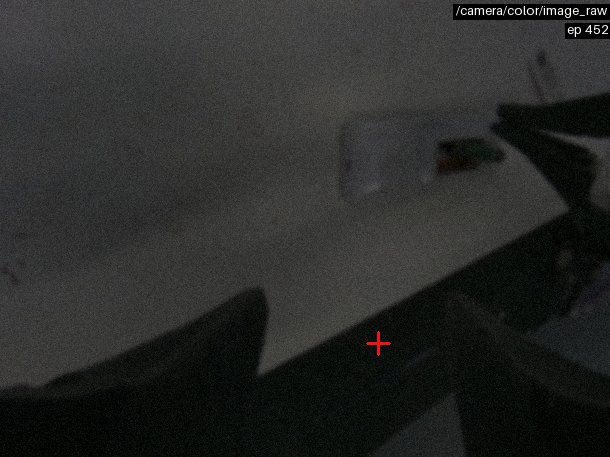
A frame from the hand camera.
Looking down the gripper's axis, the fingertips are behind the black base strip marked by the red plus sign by 71 millimeters.
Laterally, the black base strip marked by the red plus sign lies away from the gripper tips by 11 millimeters to the right.
